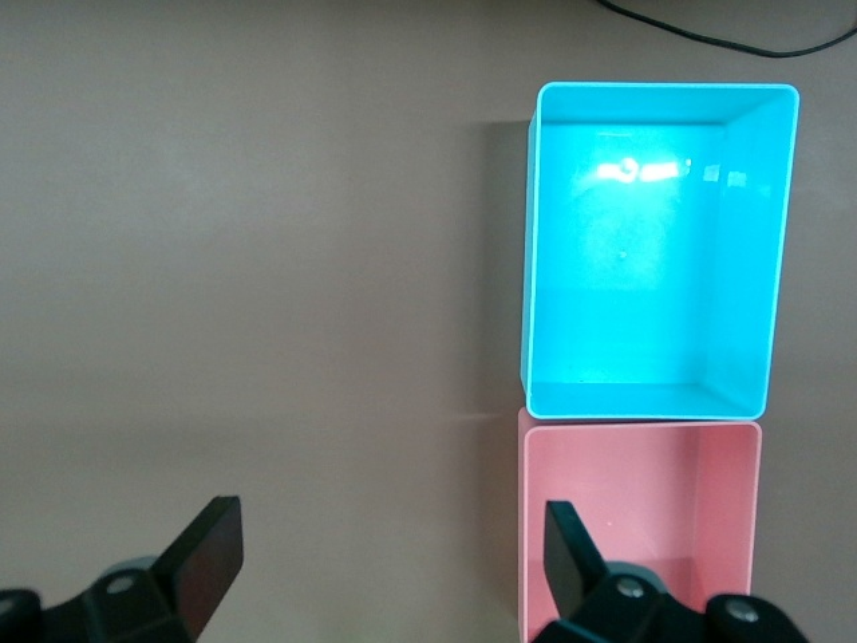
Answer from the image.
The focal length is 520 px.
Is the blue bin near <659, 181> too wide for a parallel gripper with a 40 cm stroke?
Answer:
No.
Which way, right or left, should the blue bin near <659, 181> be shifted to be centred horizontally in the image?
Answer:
Left.
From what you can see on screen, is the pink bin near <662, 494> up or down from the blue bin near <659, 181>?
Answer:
Down.
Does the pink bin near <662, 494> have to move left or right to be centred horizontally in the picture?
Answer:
Left.
